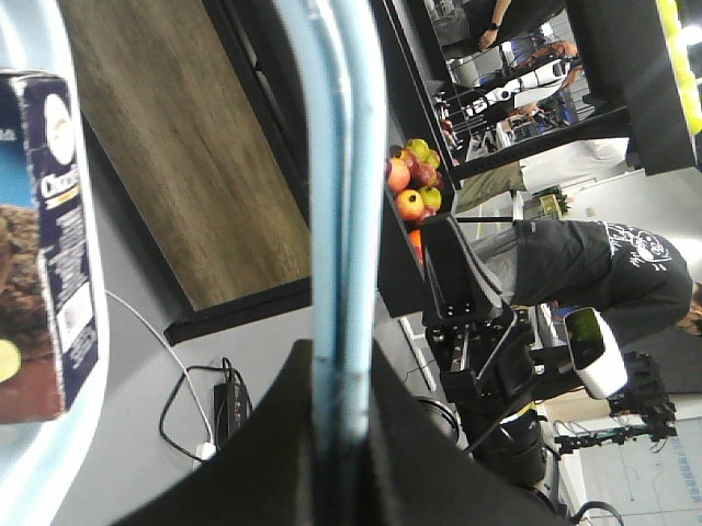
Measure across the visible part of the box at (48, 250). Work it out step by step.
True span ~ 12.1 cm
Edge pixels: (48, 73), (48, 419)
Span in pixels = 419 - 73 = 346 px
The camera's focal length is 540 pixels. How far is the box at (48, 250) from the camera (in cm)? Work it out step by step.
Distance = focal length * true span / span in pixels = 540 * 12.1 / 346 = 18.9 cm
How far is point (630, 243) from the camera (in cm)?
209.9
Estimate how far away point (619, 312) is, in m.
2.12
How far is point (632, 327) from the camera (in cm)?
208.2
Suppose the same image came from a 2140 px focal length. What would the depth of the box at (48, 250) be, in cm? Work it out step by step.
Distance = focal length * true span / span in pixels = 2140 * 12.1 / 346 = 74.8 cm
